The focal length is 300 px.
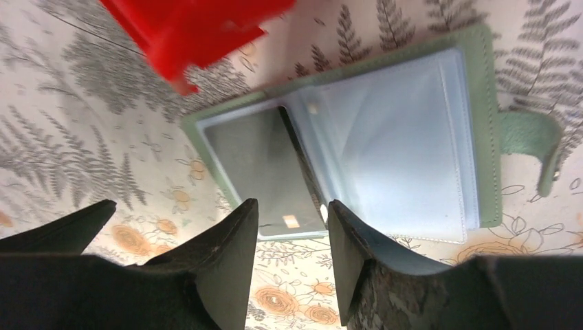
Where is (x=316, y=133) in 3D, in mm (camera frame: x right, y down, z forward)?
(12, -19, 164)

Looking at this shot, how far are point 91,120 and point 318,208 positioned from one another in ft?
0.550

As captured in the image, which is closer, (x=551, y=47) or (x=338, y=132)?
(x=551, y=47)

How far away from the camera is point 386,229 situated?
0.186m

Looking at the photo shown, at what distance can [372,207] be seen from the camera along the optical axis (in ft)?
0.592

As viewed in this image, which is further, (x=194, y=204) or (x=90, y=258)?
(x=194, y=204)

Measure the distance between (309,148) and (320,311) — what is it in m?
0.162

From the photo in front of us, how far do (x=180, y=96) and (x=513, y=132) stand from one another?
175 mm

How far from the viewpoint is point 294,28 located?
0.137 m

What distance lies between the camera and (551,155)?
13.7 centimetres

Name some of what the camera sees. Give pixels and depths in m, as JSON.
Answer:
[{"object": "card holder", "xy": [481, 89], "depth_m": 0.130}, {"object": "snap strap", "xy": [533, 134], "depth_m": 0.135}]

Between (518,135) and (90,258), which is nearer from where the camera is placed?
(90,258)

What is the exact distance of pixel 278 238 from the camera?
0.719 feet

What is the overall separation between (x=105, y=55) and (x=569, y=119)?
0.784 ft

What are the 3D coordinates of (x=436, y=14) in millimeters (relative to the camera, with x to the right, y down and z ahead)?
(58, -63, 120)

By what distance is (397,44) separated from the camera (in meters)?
0.130

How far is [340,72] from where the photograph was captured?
14.3 cm

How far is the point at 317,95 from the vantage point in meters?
0.152
